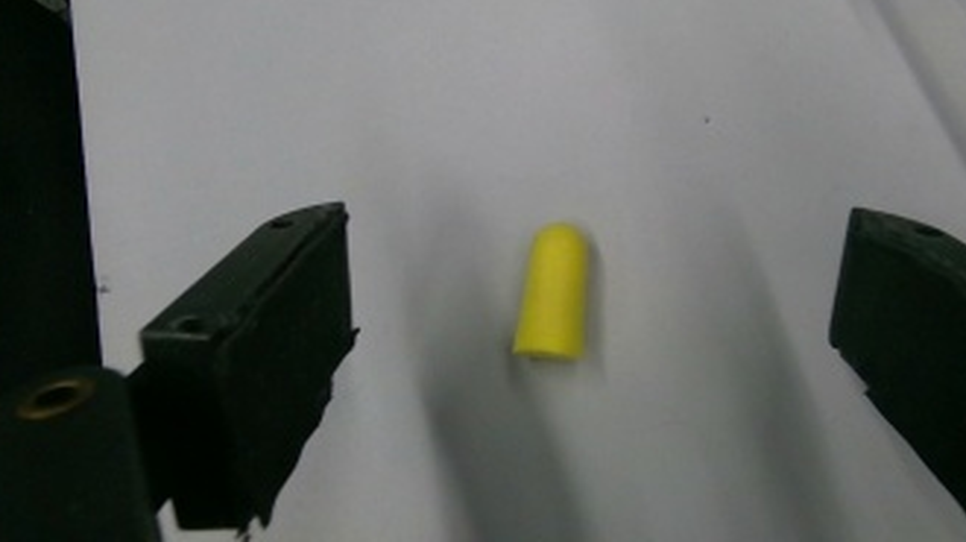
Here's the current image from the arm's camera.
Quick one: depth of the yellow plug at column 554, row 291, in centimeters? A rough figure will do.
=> Around 11 cm.
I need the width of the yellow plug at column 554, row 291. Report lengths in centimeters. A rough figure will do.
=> Around 1 cm.
